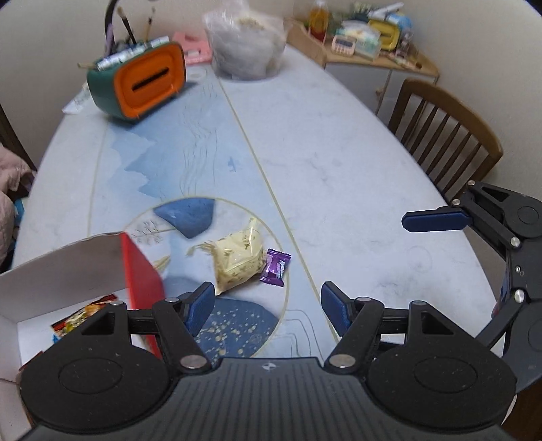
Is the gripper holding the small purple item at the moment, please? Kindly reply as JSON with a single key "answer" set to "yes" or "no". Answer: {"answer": "no"}
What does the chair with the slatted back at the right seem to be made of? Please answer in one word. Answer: Wood
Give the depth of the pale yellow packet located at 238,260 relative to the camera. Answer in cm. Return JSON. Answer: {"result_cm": 26}
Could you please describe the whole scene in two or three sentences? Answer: A black gripper reaches over a pale tabletop, where a yellowish wrapped packet and a small purple item lie close together. An open box with a red side and polka-dot trim stands at the left, and an orange and dark green container sits farther back. A chair with a slatted back is at the right, with assorted items in the background.
